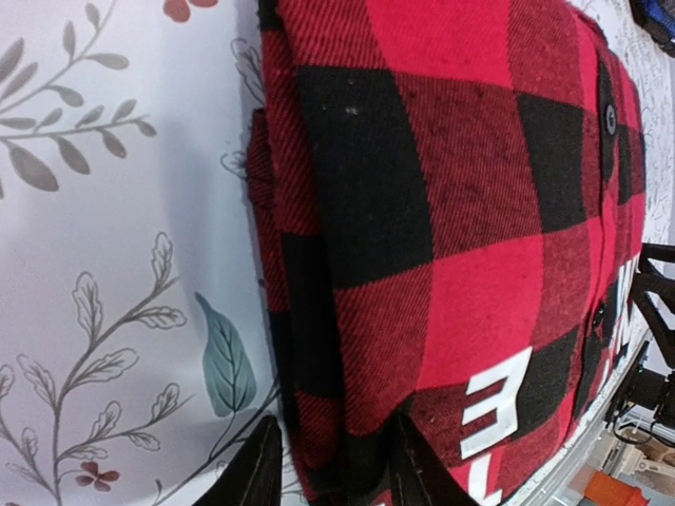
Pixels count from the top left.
From the wrist camera's point of view, how high or low is the cloth located at x=446, y=162 relative to the gripper's aim? Answer: It's 73 mm up.
Where is the cloth located at x=446, y=162 left-right relative to the gripper fingers, and how far? Answer: Estimate: 22 mm to the right.
How much further along its pointing direction must the tool tip go to reach the level of the cloth located at x=446, y=162? Answer: 7 mm more.
